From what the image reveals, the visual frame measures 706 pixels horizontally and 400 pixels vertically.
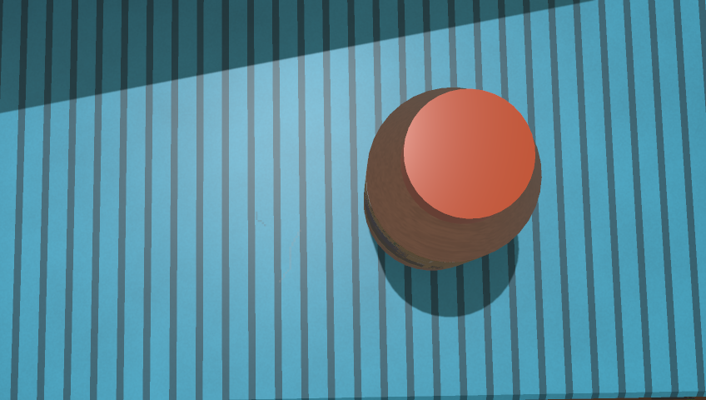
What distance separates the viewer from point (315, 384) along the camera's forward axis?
28.9 cm

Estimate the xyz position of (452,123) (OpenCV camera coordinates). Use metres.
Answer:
(0.023, -0.017, 0.199)

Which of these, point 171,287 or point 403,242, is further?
point 171,287

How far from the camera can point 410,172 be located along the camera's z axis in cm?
19.8

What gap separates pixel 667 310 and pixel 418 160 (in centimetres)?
13.8

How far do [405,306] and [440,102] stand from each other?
0.357 ft

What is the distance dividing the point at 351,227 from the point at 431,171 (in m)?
0.100

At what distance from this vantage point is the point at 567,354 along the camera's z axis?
0.951ft

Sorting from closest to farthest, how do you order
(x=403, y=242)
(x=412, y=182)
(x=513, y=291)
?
1. (x=412, y=182)
2. (x=403, y=242)
3. (x=513, y=291)

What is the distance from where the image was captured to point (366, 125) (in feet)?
0.981

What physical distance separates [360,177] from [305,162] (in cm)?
1.9

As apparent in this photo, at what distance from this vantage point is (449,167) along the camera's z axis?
198 mm

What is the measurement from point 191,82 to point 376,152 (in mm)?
102

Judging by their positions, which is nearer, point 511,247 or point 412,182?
point 412,182

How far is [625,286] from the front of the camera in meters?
0.292

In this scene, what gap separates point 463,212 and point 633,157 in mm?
125

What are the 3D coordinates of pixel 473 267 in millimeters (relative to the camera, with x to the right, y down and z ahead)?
(40, 23, 293)

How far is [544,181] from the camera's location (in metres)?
0.297

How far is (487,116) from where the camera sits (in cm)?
19.9

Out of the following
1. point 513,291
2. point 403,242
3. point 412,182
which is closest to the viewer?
point 412,182

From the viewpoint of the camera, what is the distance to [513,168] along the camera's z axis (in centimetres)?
19.8

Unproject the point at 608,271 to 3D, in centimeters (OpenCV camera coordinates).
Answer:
(8.6, 2.4, 29.3)

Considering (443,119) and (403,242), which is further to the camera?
(403,242)
